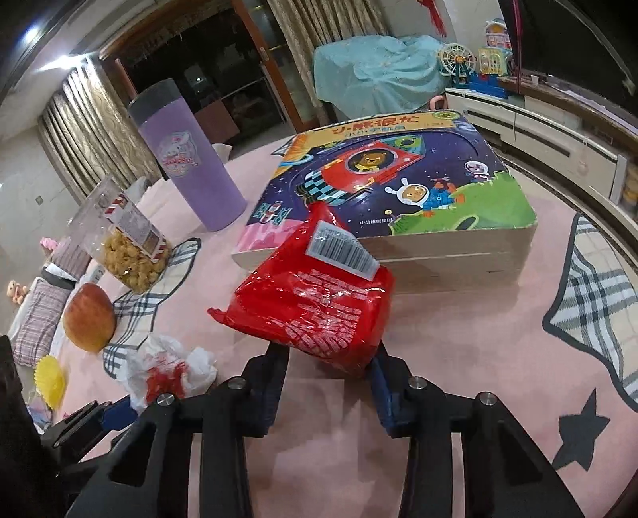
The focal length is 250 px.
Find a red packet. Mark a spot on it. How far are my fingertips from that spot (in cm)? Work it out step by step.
Where the fingertips would meet: pixel (326, 341), depth ≈ 12.9 cm
Red packet: pixel (318, 297), depth ≈ 9.0 cm
Forward = object depth - fingertip depth = 9.0 - 12.9 = -3.9 cm
Right of the fingertips ≈ -0.3 cm
Down from the fingertips ≈ -2.8 cm
Straight-line distance = √(forward² + right² + down²) = √((-3.9)² + (-0.3)² + (-2.8)²) = 4.8 cm
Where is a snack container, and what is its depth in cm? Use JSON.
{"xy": [120, 245], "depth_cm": 22.6}
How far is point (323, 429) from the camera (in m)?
0.103
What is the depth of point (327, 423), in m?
0.105
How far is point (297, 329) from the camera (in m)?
0.084
